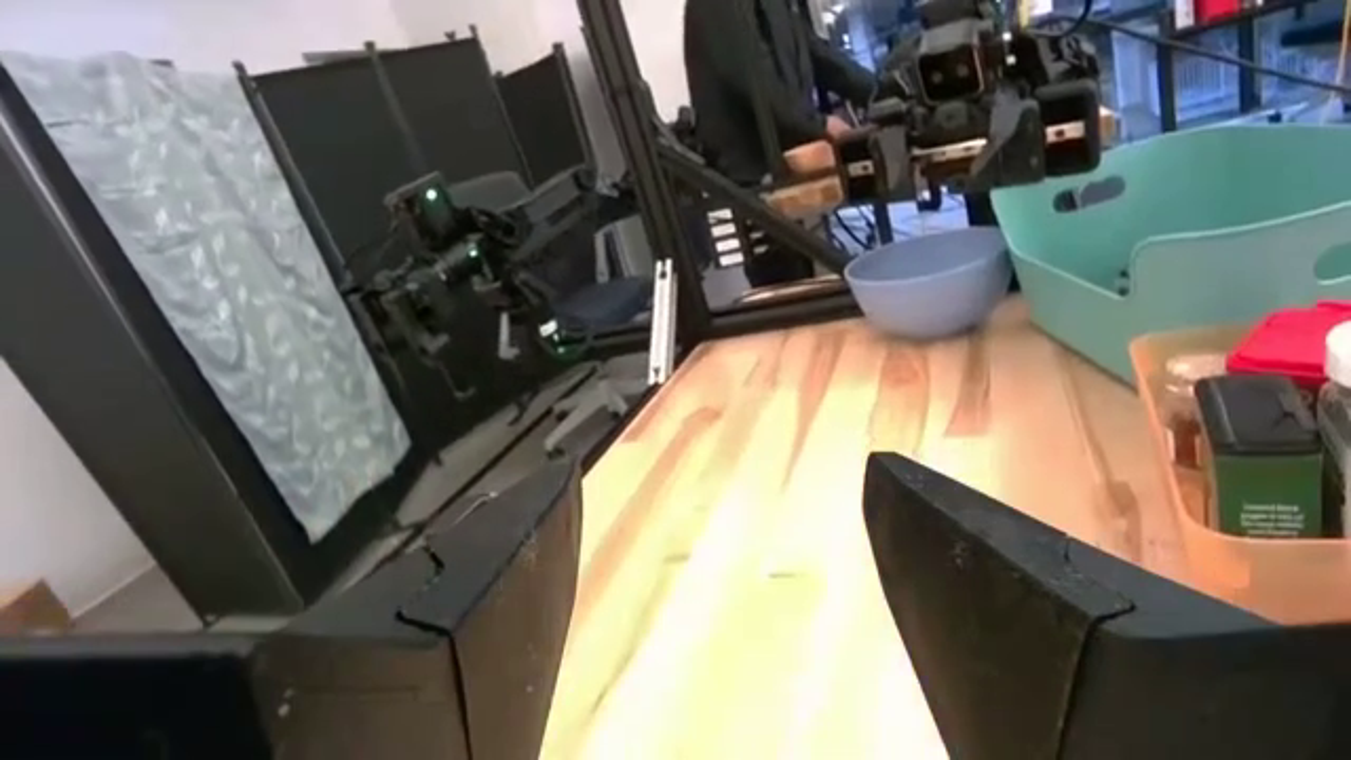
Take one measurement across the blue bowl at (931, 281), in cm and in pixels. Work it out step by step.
Real span ≈ 12.6 cm
Opposite edges: (859, 302), (1010, 270)
Span in pixels = √((1010 − 859)² + (302 − 270)²) = 154 px
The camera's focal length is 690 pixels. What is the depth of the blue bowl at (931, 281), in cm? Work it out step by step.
Distance = focal length × real span ÷ span in pixels = 690 × 12.6 ÷ 154 = 56.5 cm
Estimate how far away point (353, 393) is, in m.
2.643
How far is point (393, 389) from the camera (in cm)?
289.0
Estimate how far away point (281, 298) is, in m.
2.397
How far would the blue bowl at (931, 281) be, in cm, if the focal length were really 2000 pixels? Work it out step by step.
Distance = focal length × real span ÷ span in pixels = 2000 × 12.6 ÷ 154 = 163.6 cm
